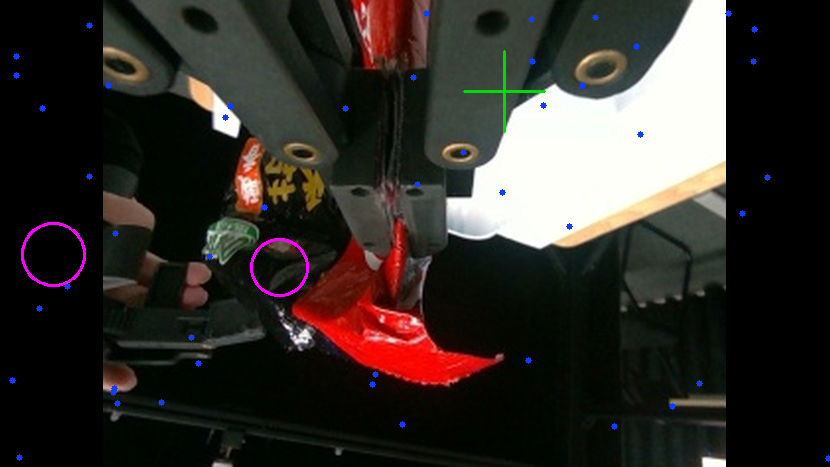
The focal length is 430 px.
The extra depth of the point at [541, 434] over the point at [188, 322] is 97 cm.
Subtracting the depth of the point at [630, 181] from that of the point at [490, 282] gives 81 cm.
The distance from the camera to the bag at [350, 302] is 10 cm.
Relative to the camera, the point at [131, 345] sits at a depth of 25 cm.
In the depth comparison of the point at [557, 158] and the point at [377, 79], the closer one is the point at [377, 79].
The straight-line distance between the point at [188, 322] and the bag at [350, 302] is 18 cm.
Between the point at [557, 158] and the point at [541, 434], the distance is 108 cm.
